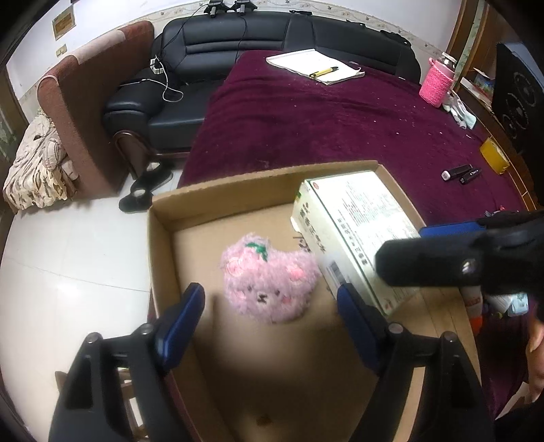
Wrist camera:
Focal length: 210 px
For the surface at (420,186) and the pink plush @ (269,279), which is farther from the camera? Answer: The farther one is the surface at (420,186).
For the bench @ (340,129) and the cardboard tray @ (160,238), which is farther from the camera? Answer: The farther one is the bench.
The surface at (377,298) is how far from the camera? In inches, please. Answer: Somewhere near 4.0 inches.
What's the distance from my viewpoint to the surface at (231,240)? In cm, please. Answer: Looks like 15.7 centimetres.
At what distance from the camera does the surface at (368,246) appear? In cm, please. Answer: I'd estimate 11.7 centimetres.
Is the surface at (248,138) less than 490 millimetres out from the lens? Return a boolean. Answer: True
